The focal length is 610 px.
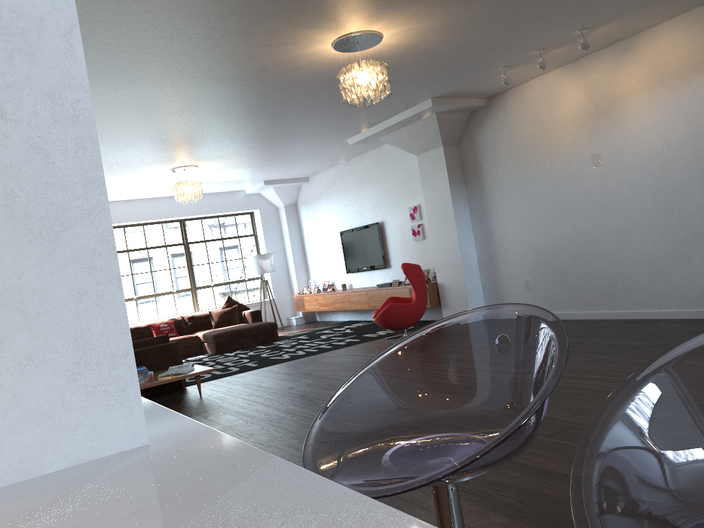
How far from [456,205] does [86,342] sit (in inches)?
307

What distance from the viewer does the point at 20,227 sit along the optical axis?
112 centimetres

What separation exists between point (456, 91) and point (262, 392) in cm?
427

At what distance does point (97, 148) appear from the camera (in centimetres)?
121

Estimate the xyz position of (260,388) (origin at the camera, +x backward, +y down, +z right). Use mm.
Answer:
(-6344, 1291, -948)

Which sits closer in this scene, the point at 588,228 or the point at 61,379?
the point at 61,379

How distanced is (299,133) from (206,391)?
12.1ft

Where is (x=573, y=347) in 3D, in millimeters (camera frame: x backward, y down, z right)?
(-5780, 792, 2095)

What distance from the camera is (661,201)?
635cm

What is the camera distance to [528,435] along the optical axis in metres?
0.94

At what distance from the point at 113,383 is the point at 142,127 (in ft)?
20.1

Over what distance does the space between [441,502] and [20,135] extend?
102cm

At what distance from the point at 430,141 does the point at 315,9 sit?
443cm

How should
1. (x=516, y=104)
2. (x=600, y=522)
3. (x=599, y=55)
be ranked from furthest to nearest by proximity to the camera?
(x=516, y=104)
(x=599, y=55)
(x=600, y=522)

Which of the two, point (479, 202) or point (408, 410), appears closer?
point (408, 410)

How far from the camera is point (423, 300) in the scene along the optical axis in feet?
26.4

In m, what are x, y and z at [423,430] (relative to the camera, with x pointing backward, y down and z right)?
(-1.23, 0.34, 0.14)

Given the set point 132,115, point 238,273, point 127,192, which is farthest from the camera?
point 238,273

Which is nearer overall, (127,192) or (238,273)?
(127,192)

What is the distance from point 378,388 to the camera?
131 cm

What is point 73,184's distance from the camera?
1177 mm

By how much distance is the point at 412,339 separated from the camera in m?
1.34

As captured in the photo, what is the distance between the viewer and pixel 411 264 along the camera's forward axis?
839cm
